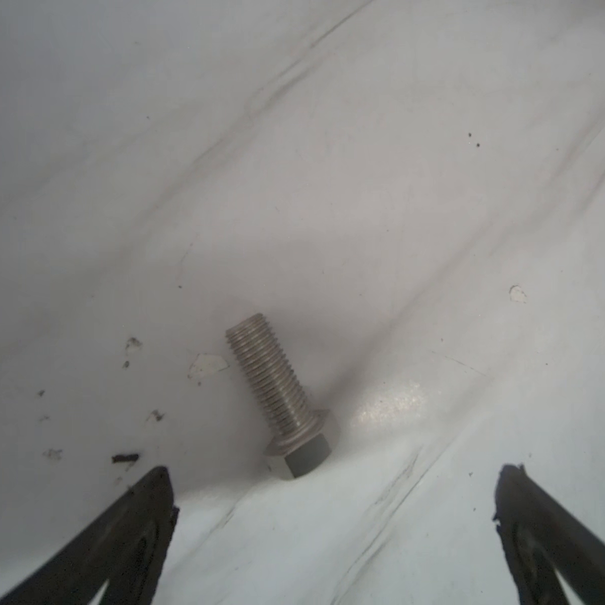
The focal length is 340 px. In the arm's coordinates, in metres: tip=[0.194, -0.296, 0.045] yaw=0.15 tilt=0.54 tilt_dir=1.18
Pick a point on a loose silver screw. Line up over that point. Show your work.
Loose silver screw: pixel (271, 386)
Going straight down, the gripper lands at: (319, 464)
Offset right in the image ≈ -0.014 m
Offset up in the image ≈ 0.022 m
Image right, in the arm's axes = (cos(yaw), sin(yaw)) = (cos(0.15), sin(0.15)) = (0.989, 0.149)
Image up, in the arm's axes = (-sin(yaw), cos(yaw)) = (-0.149, 0.989)
Move = offset right * image right + offset up * image up = -0.014 * (0.989, 0.149) + 0.022 * (-0.149, 0.989) = (-0.017, 0.020) m
New position = tip + move = (0.194, -0.296) + (-0.017, 0.020) = (0.177, -0.276) m
Length of the move = sqrt((-0.017)^2 + 0.020^2) = 0.026 m
Already lined up (within 0.02 m)? 0.026 >= 0.02, so no
